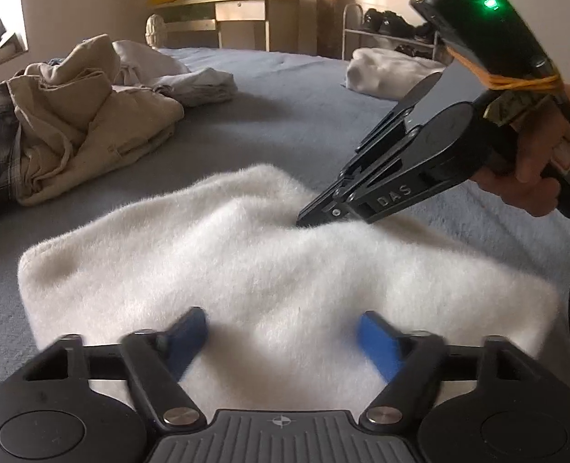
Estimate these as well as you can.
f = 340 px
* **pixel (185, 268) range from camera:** 18.2 cm
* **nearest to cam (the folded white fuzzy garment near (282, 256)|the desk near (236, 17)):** the folded white fuzzy garment
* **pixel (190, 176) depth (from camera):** 35.1 cm
